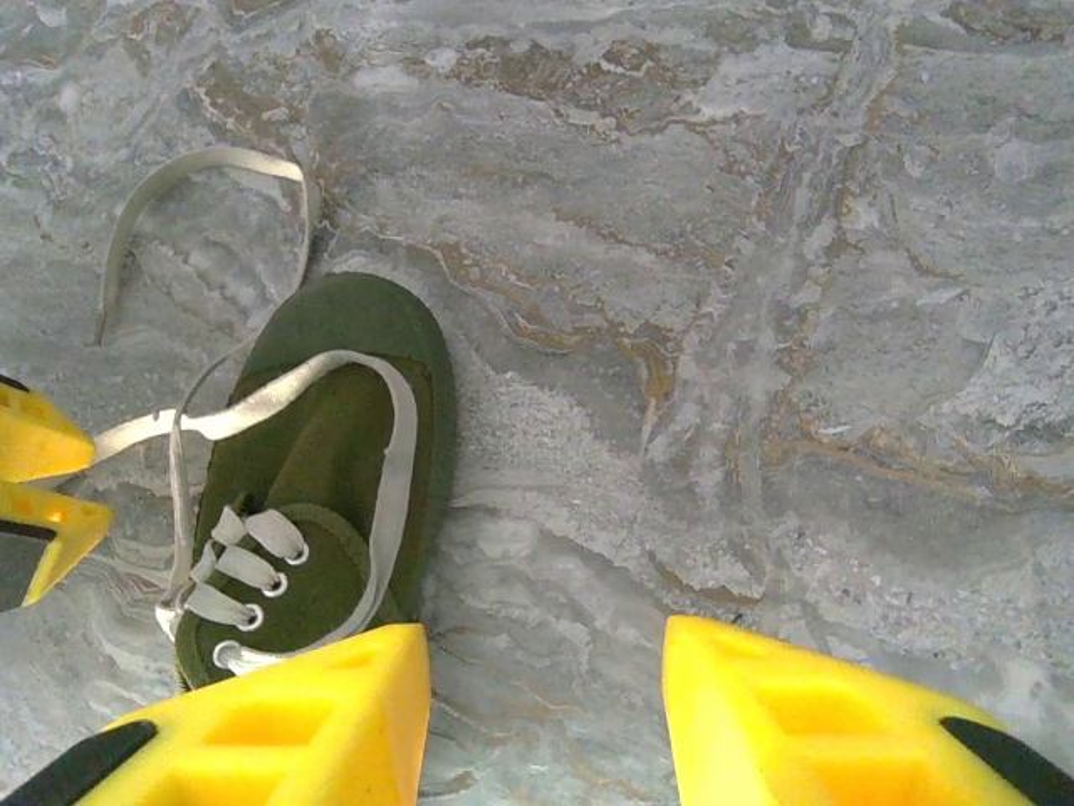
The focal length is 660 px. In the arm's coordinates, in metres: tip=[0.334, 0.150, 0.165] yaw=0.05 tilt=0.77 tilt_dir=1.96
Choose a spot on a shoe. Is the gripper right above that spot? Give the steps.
Shoe: at (326, 494)
Spot straight below the gripper: (676, 611)
Offset right in the picture ≈ -0.108 m
Offset up in the picture ≈ 0.040 m
Picture right, in the arm's axes = (cos(yaw), sin(yaw)) = (cos(0.05), sin(0.05)) = (0.999, 0.050)
Picture up, in the arm's axes = (-sin(yaw), cos(yaw)) = (-0.050, 0.999)
Move = offset right × picture right + offset up × picture up = -0.108 × (0.999, 0.050) + 0.040 × (-0.050, 0.999) = (-0.110, 0.035) m
Target = tip + move = (0.334, 0.150) + (-0.110, 0.035) = (0.224, 0.185) m
Length of the move = √((-0.110)² + 0.035²) = 0.115 m
Lined up (within 0.02 m)? 0.115 ≥ 0.02, so no
